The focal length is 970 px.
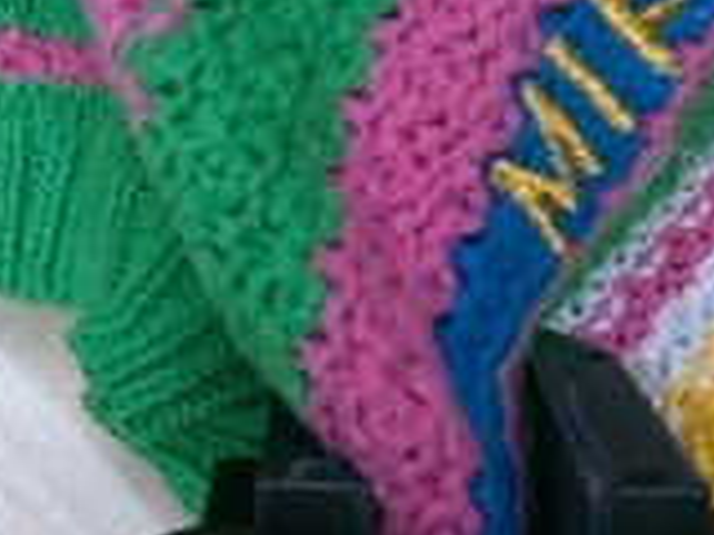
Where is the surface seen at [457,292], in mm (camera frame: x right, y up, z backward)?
(9, -2, -84)

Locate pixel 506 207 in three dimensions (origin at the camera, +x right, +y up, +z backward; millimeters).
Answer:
(13, 5, -87)

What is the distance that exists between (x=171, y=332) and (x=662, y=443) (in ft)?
0.149

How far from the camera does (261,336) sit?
78 mm

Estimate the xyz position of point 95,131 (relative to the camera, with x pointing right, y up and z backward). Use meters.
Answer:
(-0.026, 0.014, -0.098)

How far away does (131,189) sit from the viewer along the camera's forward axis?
96 millimetres

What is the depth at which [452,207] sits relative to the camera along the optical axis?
8.5 cm

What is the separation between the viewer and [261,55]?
8.4 cm

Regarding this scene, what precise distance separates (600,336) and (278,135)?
36 mm

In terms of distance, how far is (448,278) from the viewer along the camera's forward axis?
84 millimetres

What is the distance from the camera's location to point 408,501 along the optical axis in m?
0.075

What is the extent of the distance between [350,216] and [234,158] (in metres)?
0.011

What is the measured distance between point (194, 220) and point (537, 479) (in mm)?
37

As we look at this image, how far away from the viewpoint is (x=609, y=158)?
8.9cm

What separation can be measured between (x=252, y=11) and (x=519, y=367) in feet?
0.128

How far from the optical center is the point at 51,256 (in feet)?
0.315

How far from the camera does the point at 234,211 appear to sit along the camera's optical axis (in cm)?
7.9
